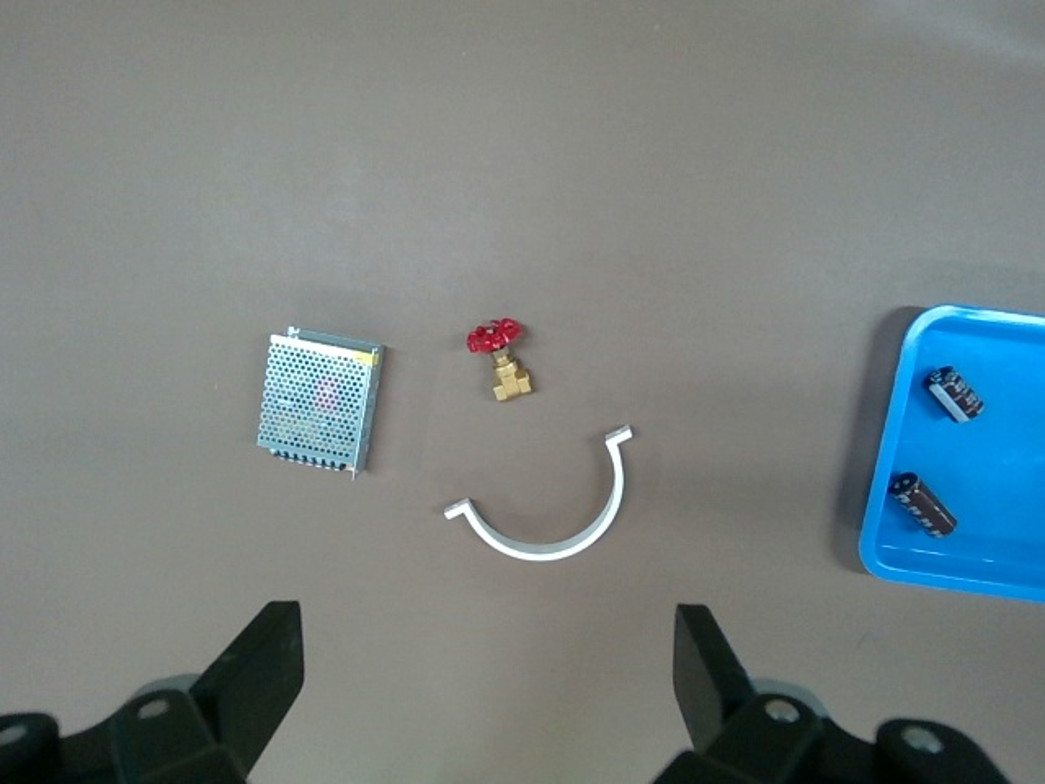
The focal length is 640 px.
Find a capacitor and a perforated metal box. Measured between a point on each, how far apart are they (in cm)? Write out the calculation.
Capacitor: pixel (908, 489), depth ≈ 58.8 cm
Perforated metal box: pixel (320, 376), depth ≈ 59.3 cm
Gap across the image ≈ 56.0 cm
Depth gap = 59.3 − 58.8 = 0.5 cm
Total distance = √(gap across the image² + depth gap²) = √(56.0² + 0.5²) = 56.0 cm
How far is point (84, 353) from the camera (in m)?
0.64
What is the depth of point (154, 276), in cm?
62.5
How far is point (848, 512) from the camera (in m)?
0.62
